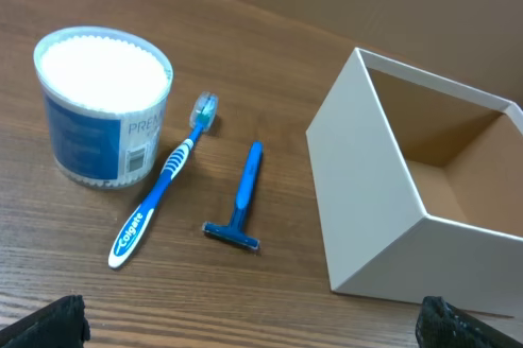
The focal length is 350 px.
> In image terms, is the box at column 455, row 201 left of the end effector?
a. No
b. Yes
a.
> In the direction the gripper is pointing, how far off is the box at column 455, row 201?
a. 0.270 metres
b. 0.493 metres
c. 0.901 metres
a.
